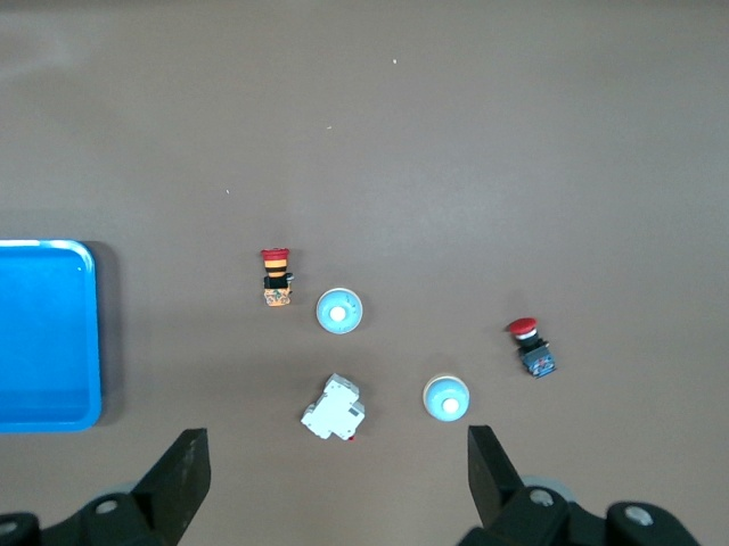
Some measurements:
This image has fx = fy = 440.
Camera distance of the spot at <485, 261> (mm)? about 621 millimeters
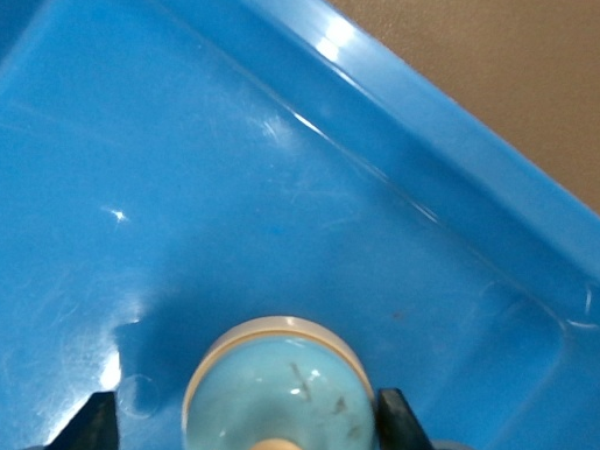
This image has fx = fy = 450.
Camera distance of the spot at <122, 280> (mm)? about 157 millimeters
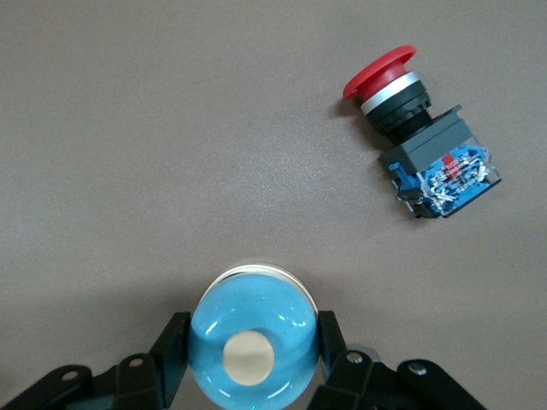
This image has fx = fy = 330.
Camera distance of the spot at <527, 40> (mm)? about 184 millimeters
